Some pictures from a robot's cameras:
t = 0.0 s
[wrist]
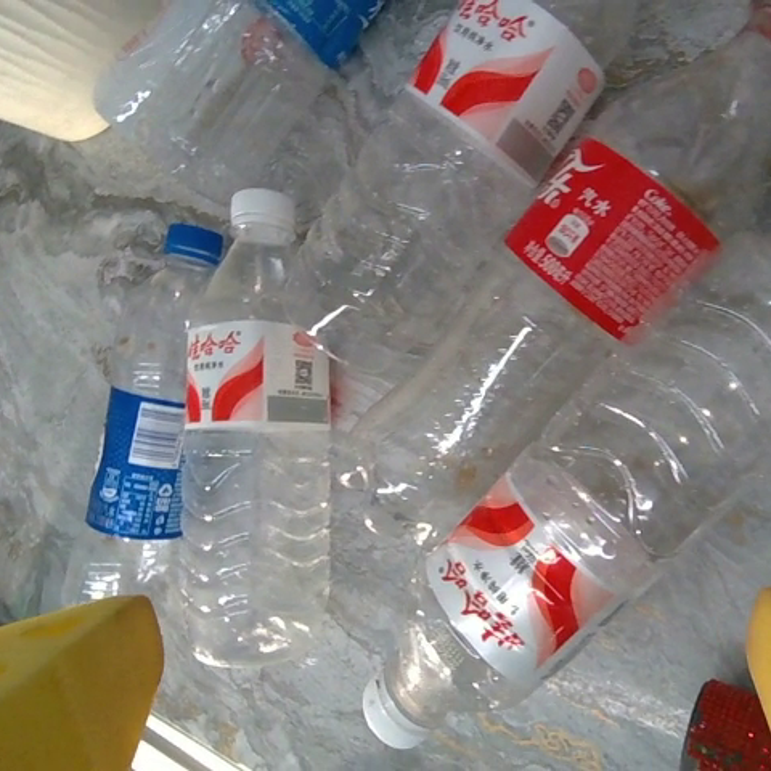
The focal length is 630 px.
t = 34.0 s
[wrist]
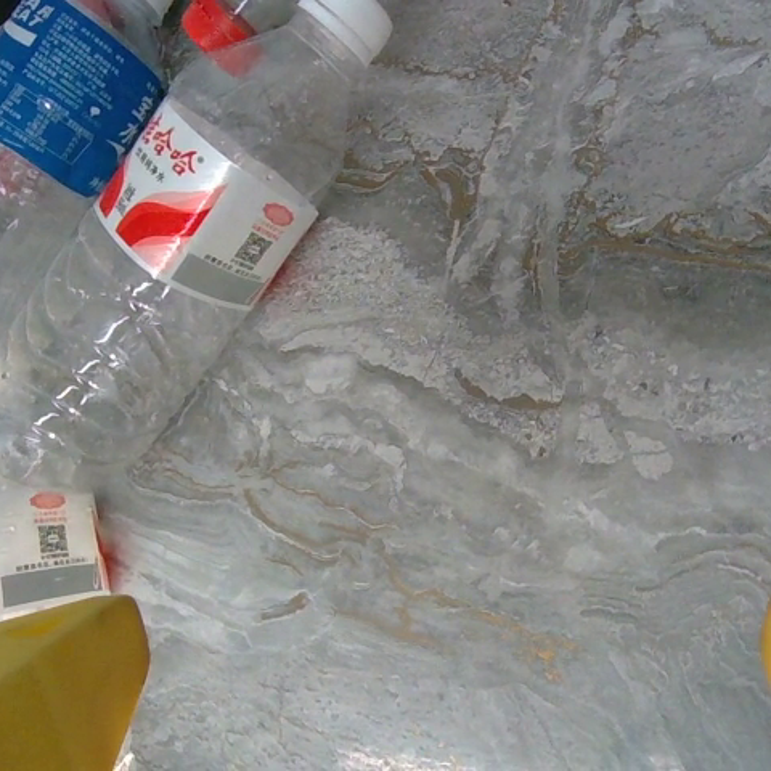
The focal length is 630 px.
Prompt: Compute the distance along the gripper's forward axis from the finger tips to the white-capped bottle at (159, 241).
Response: roughly 146 mm

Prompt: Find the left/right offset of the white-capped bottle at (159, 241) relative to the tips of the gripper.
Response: 99 mm to the left

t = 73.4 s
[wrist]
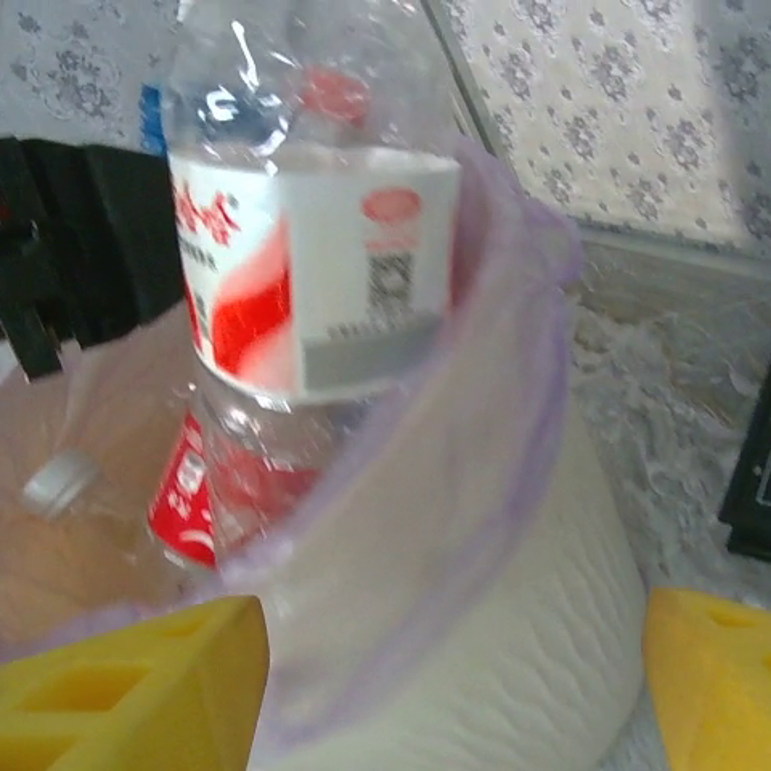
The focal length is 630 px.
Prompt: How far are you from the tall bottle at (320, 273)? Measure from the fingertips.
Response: roughly 73 mm

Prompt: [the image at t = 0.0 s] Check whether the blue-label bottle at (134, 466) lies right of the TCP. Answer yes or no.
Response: no

